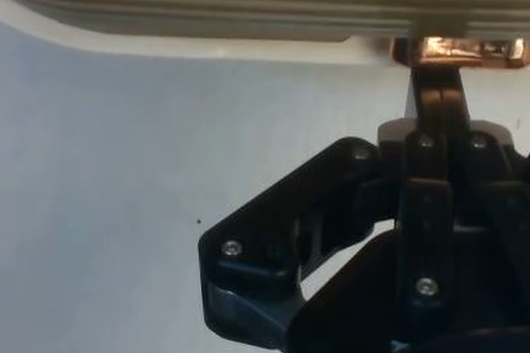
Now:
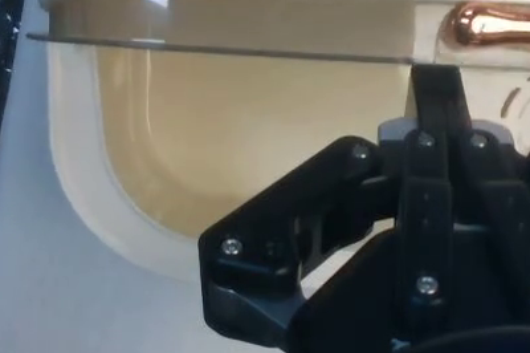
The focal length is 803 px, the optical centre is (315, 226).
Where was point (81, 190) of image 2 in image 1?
out of view
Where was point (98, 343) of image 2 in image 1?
[16, 145]
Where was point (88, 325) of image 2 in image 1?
out of view
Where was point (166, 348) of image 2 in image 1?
[106, 152]
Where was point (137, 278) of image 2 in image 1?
[57, 56]
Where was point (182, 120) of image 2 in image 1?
out of view
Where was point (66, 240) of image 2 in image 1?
out of view
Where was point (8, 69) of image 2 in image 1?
out of view
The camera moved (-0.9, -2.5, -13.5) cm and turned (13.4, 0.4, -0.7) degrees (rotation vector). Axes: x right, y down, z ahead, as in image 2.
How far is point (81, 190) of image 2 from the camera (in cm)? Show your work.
Match in image 1: out of view, so can't triangulate
Estimated depth ≈ 38.0 cm
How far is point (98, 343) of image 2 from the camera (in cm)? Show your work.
Match in image 1: (16, 145)
Lens distortion: small
Corrected for the turn = (16, 145) rotated by (-13.4, -0.4, 0.7) degrees = (8, 330)
Parallax in x = 8 - 98 = -90 px
Pixels from centre = 8 - 315 = -307 px
Depth = (focal length · move right - pixels from centre · move ahead) / parallax = (803 · (-0.9) - (-307) · (-13.5)) / (-90) = (-722.7 - 4144.5) / (-90) = -4867.2 / (-90) = 54.1 cm
